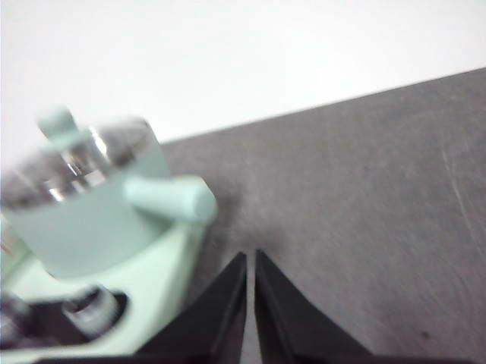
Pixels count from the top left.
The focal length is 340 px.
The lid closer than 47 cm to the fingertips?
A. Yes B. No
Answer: A
